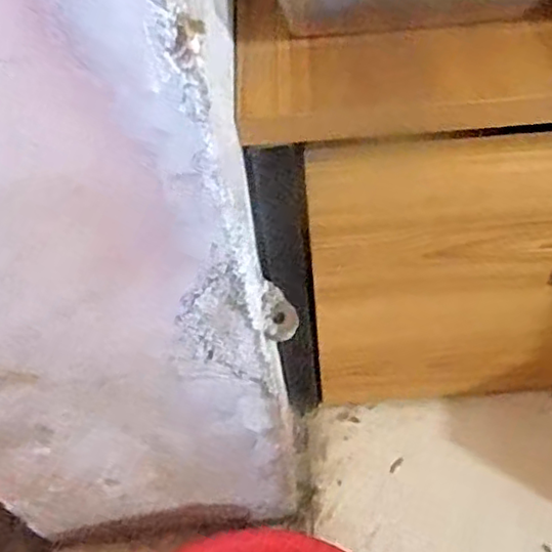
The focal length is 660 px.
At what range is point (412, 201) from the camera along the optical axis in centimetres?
52.5

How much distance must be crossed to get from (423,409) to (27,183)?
1.873 ft

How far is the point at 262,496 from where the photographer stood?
663 millimetres

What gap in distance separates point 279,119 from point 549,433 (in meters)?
0.503

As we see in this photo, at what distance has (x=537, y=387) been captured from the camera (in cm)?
75.8

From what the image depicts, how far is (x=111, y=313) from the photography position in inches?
15.73

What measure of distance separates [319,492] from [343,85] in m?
0.462

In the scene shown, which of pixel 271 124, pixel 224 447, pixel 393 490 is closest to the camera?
pixel 271 124

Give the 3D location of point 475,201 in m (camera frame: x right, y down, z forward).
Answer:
(0.165, -0.062, 0.531)

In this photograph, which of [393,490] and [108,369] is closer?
[108,369]

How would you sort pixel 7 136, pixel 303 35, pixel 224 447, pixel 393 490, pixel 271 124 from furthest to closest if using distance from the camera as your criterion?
1. pixel 393 490
2. pixel 224 447
3. pixel 303 35
4. pixel 271 124
5. pixel 7 136

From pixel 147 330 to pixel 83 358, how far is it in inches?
2.21

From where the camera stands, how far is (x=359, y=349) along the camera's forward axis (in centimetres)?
69.0

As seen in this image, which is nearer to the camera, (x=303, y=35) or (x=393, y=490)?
(x=303, y=35)

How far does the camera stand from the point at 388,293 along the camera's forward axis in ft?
2.039

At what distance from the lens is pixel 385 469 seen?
0.744m

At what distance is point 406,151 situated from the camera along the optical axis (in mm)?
473

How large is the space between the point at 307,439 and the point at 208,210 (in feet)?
1.626

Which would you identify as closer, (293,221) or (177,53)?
(177,53)

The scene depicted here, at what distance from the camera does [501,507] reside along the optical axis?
69.9 centimetres

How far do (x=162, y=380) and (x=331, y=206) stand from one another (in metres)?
0.184

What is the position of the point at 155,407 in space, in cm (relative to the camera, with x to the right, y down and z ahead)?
(-9.0, 9.8, 50.6)

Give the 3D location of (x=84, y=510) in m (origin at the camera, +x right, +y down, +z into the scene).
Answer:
(-0.184, 0.225, 0.660)
